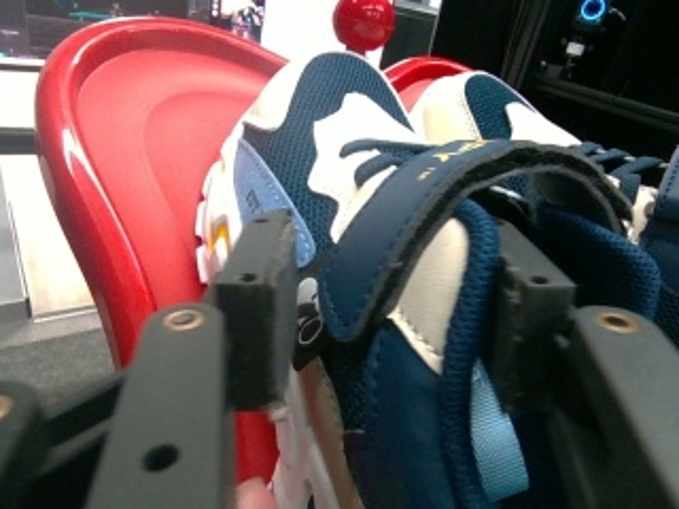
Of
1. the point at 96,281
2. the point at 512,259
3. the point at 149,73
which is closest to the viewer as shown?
the point at 512,259

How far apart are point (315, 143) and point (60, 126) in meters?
0.088

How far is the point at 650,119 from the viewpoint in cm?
108.2

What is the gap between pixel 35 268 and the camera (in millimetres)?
1624

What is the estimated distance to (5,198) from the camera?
130.8 cm

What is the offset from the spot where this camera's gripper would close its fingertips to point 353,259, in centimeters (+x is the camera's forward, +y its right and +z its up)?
(-1.7, -0.3, -0.6)

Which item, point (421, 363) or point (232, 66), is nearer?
point (421, 363)

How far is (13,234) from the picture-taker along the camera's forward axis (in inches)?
53.95

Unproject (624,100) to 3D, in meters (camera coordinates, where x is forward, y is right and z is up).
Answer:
(1.127, 0.709, 0.382)

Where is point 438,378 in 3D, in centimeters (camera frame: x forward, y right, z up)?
(8.1, 1.7, -2.2)

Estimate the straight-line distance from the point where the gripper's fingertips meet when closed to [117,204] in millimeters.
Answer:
96

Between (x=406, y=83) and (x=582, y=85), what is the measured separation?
1.242 m

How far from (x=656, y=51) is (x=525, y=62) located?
0.313 m

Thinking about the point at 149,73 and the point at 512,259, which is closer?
the point at 512,259

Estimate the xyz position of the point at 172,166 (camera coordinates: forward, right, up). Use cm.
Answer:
(18.2, -6.6, 3.5)

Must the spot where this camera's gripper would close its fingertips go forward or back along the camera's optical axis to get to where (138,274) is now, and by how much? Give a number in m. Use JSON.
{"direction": "forward", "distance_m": 0.037}

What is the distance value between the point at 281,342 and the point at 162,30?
0.578ft

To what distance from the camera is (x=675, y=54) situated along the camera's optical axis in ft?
3.633

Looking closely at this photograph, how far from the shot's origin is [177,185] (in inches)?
7.02

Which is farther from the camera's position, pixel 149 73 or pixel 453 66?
pixel 453 66

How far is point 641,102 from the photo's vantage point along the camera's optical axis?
3.886ft

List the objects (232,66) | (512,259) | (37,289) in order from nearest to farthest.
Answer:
(512,259)
(232,66)
(37,289)

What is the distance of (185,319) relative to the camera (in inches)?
2.99

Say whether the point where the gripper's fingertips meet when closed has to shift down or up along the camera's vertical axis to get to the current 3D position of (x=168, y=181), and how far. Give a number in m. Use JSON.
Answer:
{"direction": "up", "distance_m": 0.023}

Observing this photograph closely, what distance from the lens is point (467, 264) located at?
3.32 inches

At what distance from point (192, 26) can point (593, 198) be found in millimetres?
187

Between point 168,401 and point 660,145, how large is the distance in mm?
1315
